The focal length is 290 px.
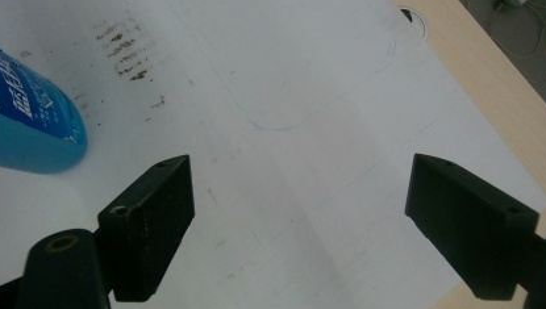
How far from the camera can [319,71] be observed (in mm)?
279

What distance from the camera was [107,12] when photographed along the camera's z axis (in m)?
0.274

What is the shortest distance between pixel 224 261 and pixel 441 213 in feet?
0.615

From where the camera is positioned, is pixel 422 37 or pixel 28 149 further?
pixel 422 37

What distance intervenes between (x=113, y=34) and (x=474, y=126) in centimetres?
36.2

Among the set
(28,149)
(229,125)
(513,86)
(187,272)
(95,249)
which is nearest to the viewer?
(95,249)

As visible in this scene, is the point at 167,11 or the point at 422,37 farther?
the point at 422,37

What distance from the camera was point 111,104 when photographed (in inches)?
10.03

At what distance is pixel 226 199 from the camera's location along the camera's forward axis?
24.6cm

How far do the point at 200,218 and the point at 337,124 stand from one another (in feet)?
0.490

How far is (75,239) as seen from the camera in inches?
2.52

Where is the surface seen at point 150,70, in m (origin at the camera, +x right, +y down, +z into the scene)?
(-0.113, -0.078, 0.265)

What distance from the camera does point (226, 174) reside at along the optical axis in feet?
0.821

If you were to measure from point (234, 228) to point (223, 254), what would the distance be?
23 mm

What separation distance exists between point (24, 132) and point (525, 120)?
0.451 metres

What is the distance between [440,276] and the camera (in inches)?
9.74

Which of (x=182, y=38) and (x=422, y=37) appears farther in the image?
(x=422, y=37)

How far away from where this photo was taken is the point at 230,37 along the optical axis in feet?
0.914

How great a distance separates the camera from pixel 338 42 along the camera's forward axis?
287 mm

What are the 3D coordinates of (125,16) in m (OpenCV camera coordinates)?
(-0.142, -0.133, 0.274)

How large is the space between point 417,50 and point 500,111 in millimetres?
117

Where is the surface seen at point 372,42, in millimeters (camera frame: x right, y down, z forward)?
(102, -114, 291)

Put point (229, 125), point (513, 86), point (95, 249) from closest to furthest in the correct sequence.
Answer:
point (95, 249) < point (229, 125) < point (513, 86)
